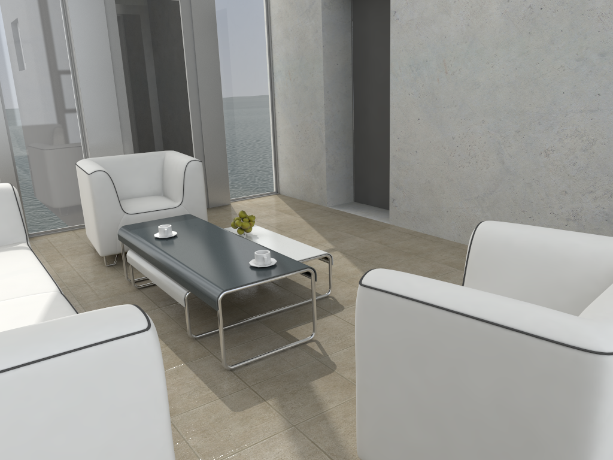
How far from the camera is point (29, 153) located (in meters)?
4.56

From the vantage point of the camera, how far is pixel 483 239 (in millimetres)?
1939

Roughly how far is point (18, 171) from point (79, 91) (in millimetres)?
860

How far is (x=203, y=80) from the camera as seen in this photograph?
521 centimetres

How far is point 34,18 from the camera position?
438 cm

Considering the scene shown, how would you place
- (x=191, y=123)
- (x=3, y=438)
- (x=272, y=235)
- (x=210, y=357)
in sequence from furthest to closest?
(x=191, y=123), (x=272, y=235), (x=210, y=357), (x=3, y=438)

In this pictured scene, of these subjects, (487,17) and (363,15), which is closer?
(487,17)

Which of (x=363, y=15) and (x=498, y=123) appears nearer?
(x=498, y=123)

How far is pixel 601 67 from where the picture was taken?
298 cm

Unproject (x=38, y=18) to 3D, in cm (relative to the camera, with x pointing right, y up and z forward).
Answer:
(-222, 175, 440)

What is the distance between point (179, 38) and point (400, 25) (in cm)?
214

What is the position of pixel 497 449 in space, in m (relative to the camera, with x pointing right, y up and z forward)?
(0.46, -0.53, 1.29)

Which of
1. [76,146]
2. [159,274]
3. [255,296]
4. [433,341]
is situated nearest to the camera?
[433,341]

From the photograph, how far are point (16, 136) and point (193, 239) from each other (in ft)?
8.07

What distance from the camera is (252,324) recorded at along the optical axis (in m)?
2.82

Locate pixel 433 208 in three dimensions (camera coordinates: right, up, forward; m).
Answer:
(1.00, 0.17, 4.21)

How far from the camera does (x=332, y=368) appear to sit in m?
2.37

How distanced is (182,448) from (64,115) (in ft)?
12.1

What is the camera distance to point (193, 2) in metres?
4.99

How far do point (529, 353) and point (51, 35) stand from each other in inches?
183

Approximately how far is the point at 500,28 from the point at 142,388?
126 inches

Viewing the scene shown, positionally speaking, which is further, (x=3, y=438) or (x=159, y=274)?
(x=159, y=274)

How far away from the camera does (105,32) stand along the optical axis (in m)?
4.60
